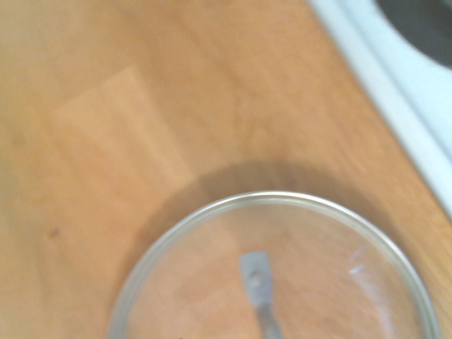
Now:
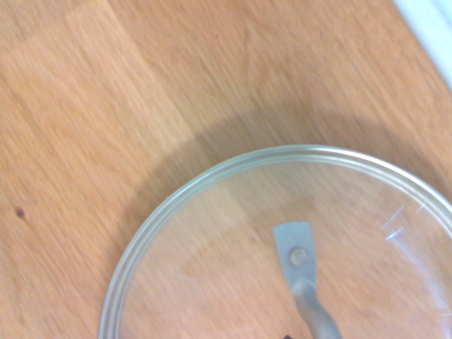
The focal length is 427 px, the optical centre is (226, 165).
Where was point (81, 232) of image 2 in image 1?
[101, 250]
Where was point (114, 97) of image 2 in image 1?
[134, 144]
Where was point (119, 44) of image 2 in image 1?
[140, 105]
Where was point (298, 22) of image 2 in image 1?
[277, 91]
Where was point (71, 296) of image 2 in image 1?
[90, 302]
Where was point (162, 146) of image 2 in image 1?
[169, 183]
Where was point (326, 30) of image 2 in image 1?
[299, 97]
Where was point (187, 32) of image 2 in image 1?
[192, 97]
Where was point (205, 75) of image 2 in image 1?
[205, 129]
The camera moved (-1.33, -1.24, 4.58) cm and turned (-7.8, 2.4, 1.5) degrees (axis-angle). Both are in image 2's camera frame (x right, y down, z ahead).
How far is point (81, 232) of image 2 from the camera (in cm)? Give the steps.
In image 1: (101, 250)
Lens distortion: small
Without the rotation = (101, 250) rotated by (7.8, -2.4, -1.5) degrees = (85, 195)
Shift in y = 195 - 232 = -37 px
Pixels from centre = 195 - 165 = 30 px
Depth = (focal length × move down - pixels from centre × move ahead) / shift = (427 × (-1.24) - 30 × 4.58) / (-37) = (-529.48 - 137.4) / (-37) = -666.88 / (-37) = 18.0 cm
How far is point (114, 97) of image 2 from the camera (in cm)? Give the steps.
In image 1: (134, 144)
Lens distortion: small
Without the rotation = (134, 144) rotated by (7.8, -2.4, -1.5) degrees = (112, 87)
Shift in y = 87 - 97 = -10 px
Pixels from centre = 87 - 165 = -78 px
Depth = (focal length × move down - pixels from centre × move ahead) / shift = (427 × (-1.24) - (-78) × 4.58) / (-10) = (-529.48 - (-357.24)) / (-10) = -172.24 / (-10) = 17.2 cm
